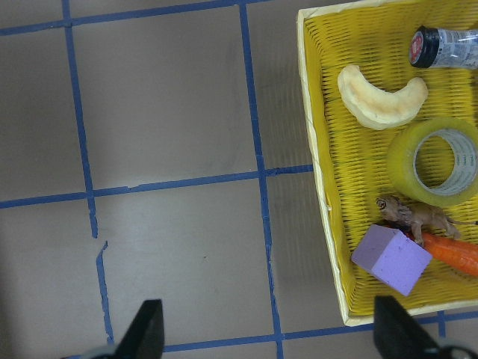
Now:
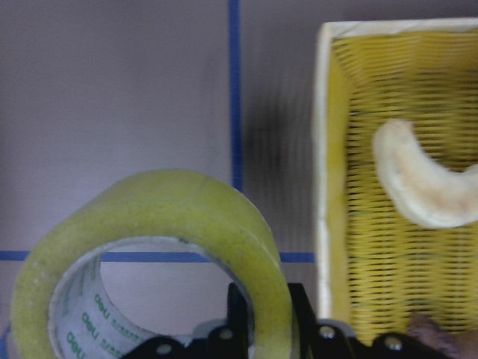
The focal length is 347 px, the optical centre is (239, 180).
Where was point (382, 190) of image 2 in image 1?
[347, 113]
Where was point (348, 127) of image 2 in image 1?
[321, 77]
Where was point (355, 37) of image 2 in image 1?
[316, 17]
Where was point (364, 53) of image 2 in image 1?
[323, 27]
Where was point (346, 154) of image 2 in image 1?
[323, 94]
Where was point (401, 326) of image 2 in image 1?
[375, 207]
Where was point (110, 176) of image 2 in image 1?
[171, 127]
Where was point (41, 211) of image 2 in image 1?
[126, 156]
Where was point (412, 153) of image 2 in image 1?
[361, 82]
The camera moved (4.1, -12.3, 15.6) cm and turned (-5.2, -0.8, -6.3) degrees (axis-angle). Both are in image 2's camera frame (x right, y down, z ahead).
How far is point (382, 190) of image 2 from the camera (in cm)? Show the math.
Match in image 1: (347, 113)
Lens distortion: small
Corrected for the turn = (347, 113) rotated by (5.2, 0.8, 6.3) degrees = (363, 92)
Disparity in y = 92 - 190 = -98 px
Pixels from centre = 92 - 180 = -88 px
Depth = (focal length · move down - pixels from centre · move ahead) / disparity = (347 · (-12.3) - (-88) · 15.6) / (-98) = (-4268.1 - (-1372.8)) / (-98) = -2895.3 / (-98) = 29.5 cm
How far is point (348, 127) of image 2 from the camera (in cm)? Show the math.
Match in image 1: (321, 77)
Lens distortion: small
Corrected for the turn = (321, 77) rotated by (5.2, 0.8, 6.3) degrees = (342, 52)
Disparity in y = 52 - 127 = -75 px
Pixels from centre = 52 - 180 = -128 px
Depth = (focal length · move down - pixels from centre · move ahead) / disparity = (347 · (-12.3) - (-128) · 15.6) / (-75) = (-4268.1 - (-1996.8)) / (-75) = -2271.3 / (-75) = 30.3 cm
